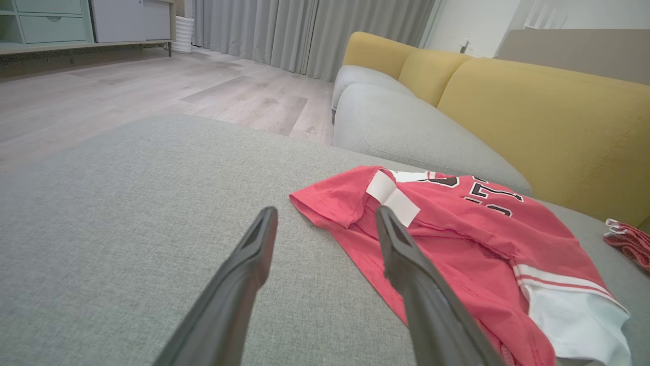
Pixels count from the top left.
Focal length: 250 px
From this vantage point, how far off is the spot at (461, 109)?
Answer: ~1321 mm
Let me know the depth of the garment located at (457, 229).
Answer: ~243 mm
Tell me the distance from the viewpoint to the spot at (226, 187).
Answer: ~281 mm
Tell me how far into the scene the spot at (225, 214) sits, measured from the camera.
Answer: ~246 mm
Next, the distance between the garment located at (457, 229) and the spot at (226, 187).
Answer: ~250 mm
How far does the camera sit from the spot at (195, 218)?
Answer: ~234 mm
